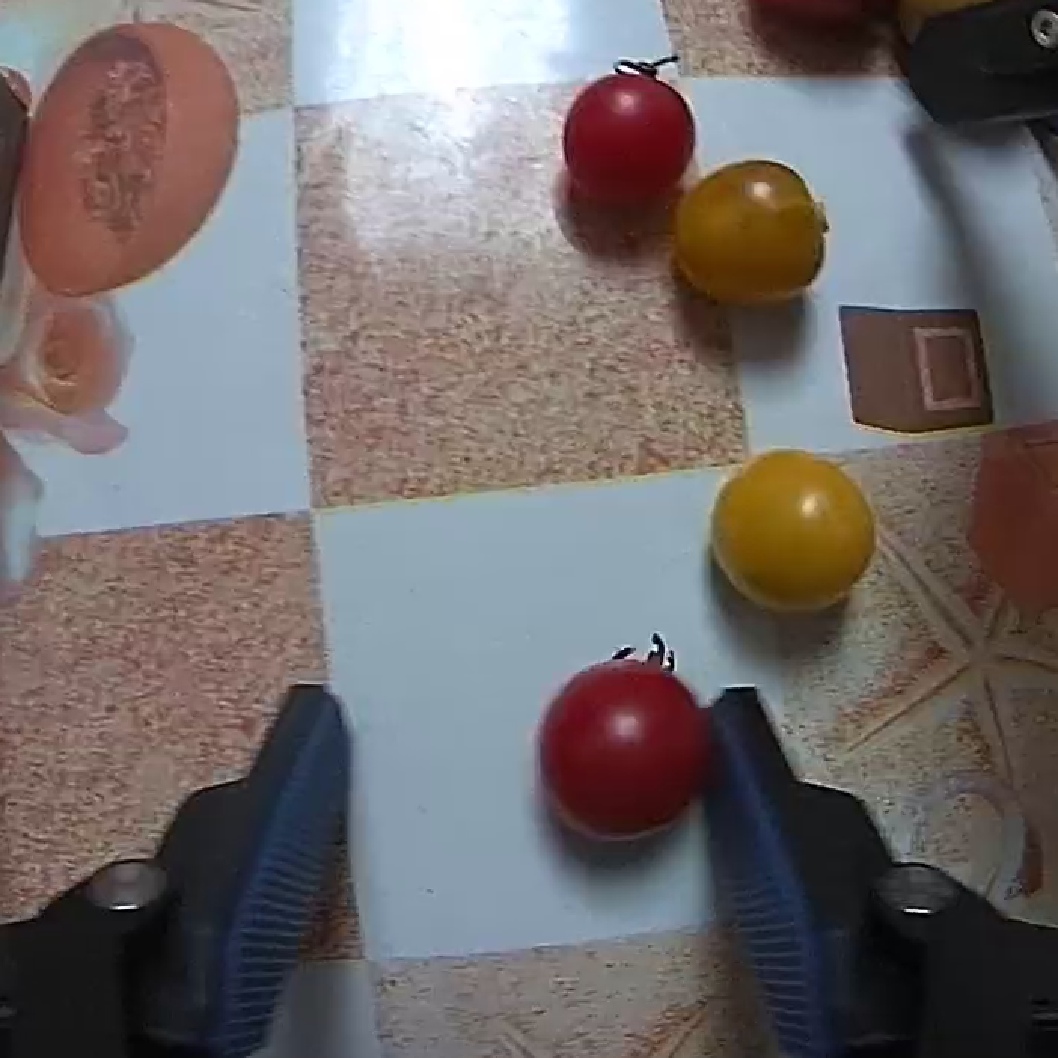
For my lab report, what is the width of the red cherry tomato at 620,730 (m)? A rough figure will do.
Something like 0.02 m.
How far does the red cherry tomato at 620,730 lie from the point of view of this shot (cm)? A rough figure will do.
Close to 11 cm.
